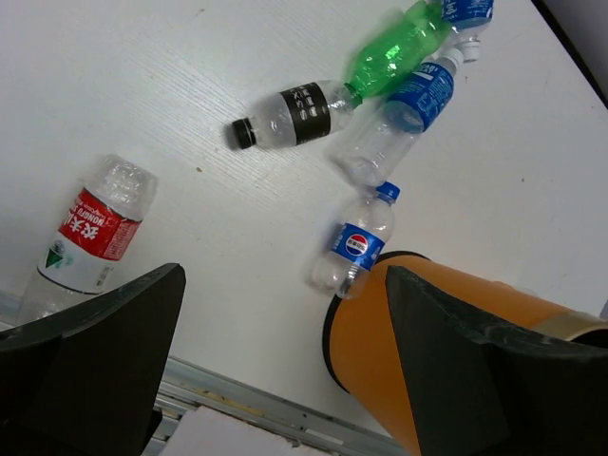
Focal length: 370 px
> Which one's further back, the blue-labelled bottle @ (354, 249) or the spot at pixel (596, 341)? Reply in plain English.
As for the blue-labelled bottle @ (354, 249) and the spot at pixel (596, 341), the farther away is the blue-labelled bottle @ (354, 249).
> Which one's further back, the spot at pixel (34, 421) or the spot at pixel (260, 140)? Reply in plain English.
As for the spot at pixel (34, 421) and the spot at pixel (260, 140), the farther away is the spot at pixel (260, 140).
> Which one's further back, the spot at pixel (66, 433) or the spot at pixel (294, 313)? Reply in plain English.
As for the spot at pixel (66, 433) and the spot at pixel (294, 313), the farther away is the spot at pixel (294, 313).
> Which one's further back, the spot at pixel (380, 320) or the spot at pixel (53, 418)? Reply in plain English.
As for the spot at pixel (380, 320) and the spot at pixel (53, 418), the farther away is the spot at pixel (380, 320).
